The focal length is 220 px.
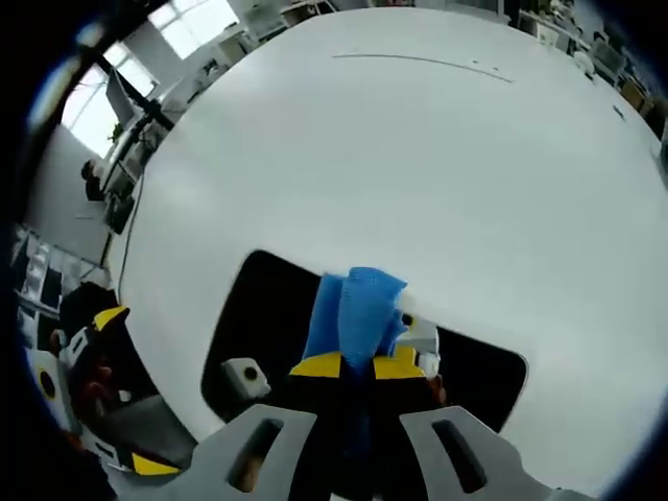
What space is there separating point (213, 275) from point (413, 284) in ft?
0.581

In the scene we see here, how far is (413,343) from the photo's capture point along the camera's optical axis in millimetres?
115

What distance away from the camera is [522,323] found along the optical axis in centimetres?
11.1

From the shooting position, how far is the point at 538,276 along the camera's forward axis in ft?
0.380

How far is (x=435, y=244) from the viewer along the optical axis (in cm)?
14.2

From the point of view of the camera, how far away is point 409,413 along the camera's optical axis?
2.26 inches

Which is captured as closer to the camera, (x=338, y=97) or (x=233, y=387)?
(x=233, y=387)

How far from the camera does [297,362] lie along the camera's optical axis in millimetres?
135

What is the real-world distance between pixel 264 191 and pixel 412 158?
0.139m

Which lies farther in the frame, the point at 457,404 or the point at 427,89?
the point at 427,89

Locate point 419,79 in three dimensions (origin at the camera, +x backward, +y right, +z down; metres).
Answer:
(-0.201, 0.088, -0.220)

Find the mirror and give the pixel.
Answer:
(251, 324)

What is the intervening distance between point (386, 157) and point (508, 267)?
13.1 centimetres

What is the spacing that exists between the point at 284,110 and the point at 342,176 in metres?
0.161

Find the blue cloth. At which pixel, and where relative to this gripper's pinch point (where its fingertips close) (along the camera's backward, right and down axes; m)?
(355, 313), offset (0.023, -0.008, -0.027)

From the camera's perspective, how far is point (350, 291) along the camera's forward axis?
109 millimetres

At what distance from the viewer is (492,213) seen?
0.138 m

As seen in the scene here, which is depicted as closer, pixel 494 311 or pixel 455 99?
pixel 494 311

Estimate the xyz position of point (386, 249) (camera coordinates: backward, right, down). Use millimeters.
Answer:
(-150, 26, -3)
